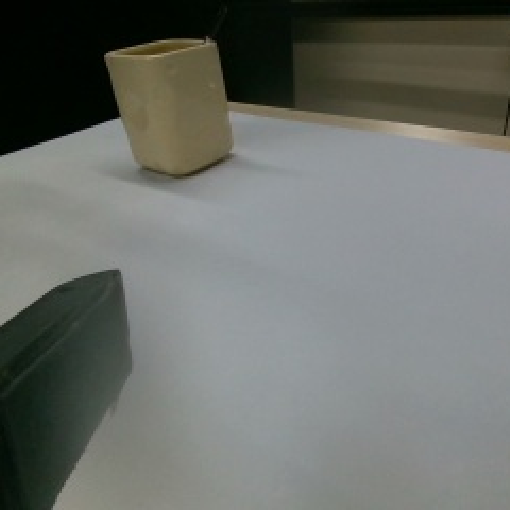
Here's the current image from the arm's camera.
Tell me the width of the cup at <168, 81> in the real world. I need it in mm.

96 mm.

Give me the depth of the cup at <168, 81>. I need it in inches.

15.3 in.

